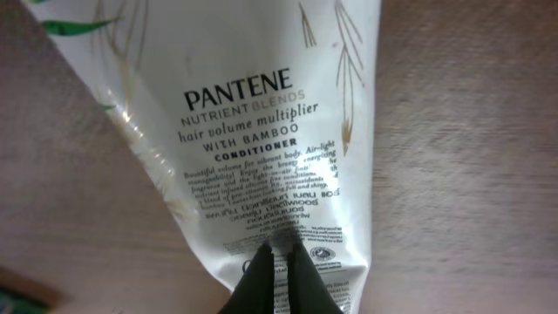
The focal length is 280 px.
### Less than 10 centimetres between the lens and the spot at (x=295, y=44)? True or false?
true

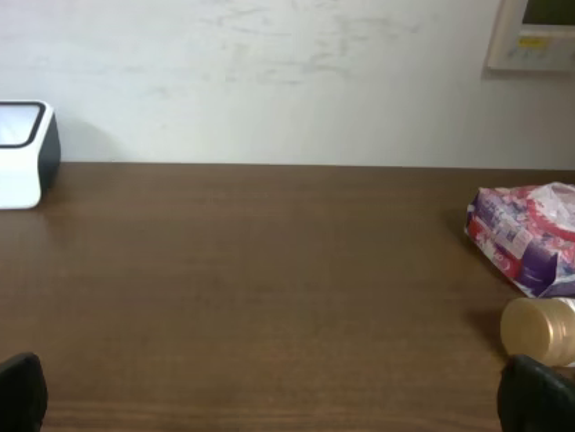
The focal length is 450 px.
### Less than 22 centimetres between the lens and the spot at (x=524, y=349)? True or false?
false

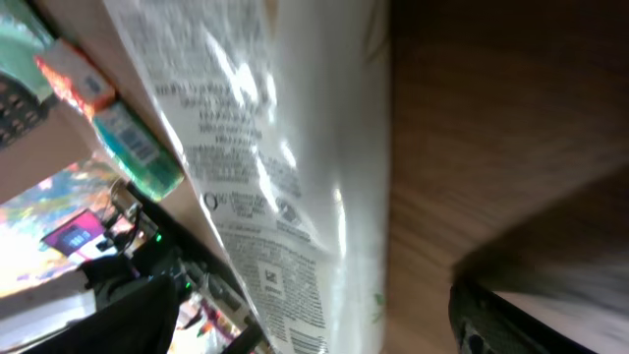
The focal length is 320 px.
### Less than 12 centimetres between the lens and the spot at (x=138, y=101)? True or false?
false

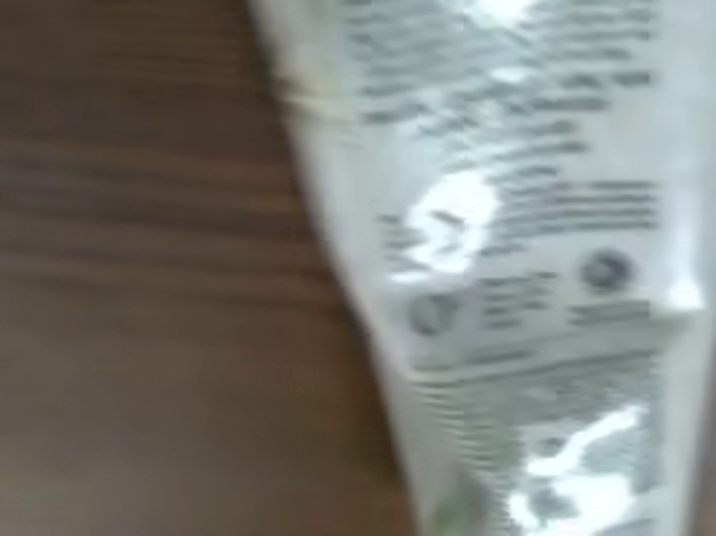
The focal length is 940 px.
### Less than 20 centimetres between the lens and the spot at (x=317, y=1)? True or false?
true

